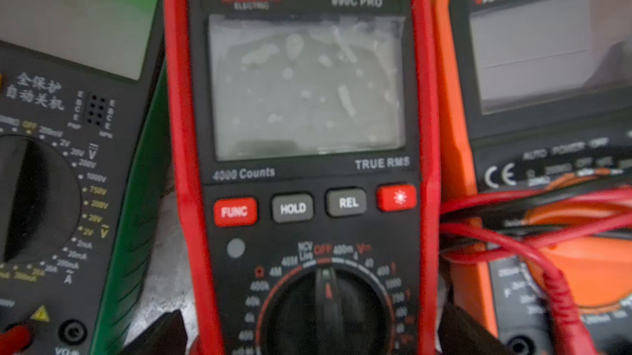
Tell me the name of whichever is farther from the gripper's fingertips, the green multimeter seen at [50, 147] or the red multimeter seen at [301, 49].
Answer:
the green multimeter
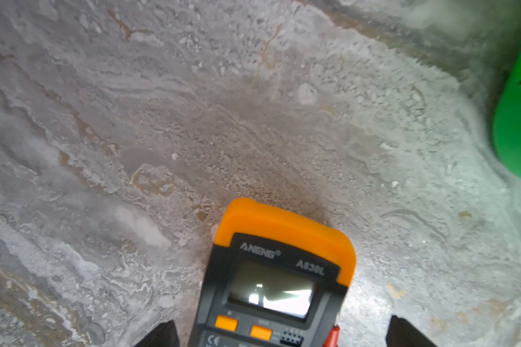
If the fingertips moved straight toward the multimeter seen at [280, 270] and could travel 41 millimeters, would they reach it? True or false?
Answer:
true
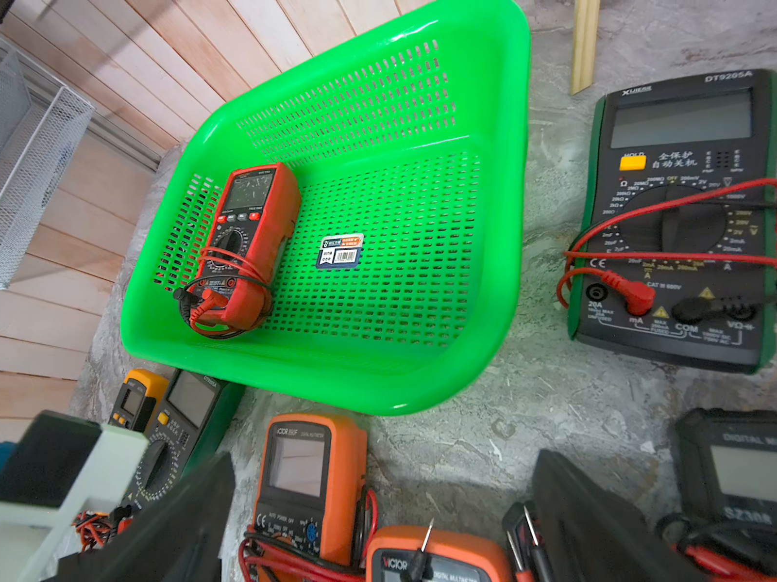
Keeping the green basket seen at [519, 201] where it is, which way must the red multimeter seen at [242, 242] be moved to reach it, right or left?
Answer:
right
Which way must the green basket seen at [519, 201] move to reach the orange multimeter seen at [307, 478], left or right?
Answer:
left
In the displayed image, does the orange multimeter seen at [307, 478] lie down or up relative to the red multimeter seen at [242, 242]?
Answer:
down
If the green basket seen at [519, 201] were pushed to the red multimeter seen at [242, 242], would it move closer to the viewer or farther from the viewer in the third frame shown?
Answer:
farther
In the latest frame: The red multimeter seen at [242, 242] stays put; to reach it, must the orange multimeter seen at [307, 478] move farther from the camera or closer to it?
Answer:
farther
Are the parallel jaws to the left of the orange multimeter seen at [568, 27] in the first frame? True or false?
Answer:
true
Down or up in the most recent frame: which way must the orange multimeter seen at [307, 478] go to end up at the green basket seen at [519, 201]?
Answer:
up
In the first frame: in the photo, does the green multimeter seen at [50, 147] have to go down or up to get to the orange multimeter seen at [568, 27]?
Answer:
up
